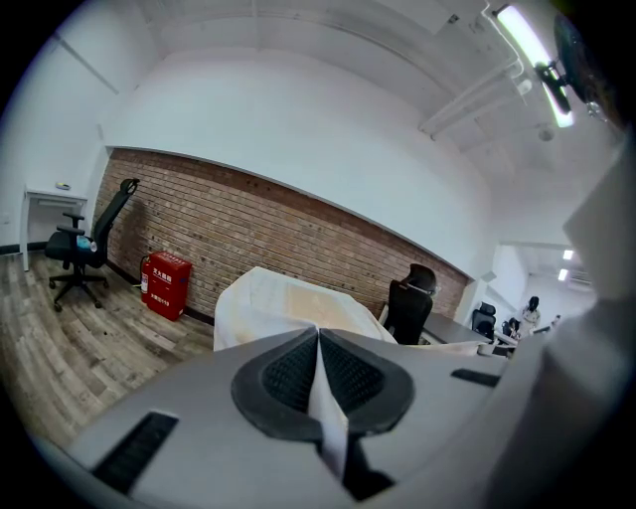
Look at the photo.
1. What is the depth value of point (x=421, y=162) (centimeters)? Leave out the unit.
128.4
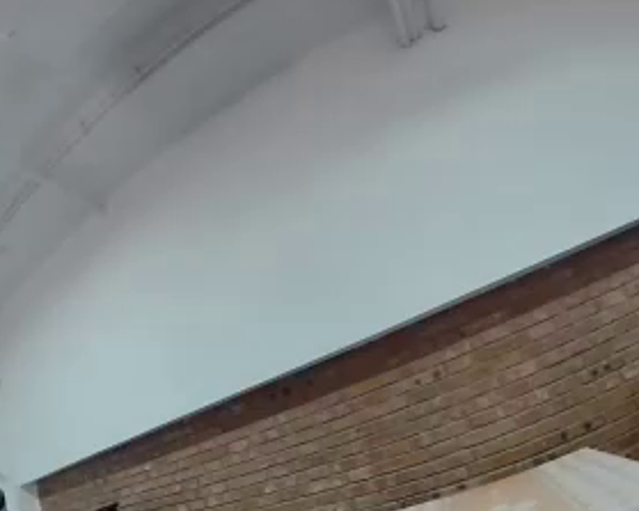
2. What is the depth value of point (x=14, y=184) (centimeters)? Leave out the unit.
190.3
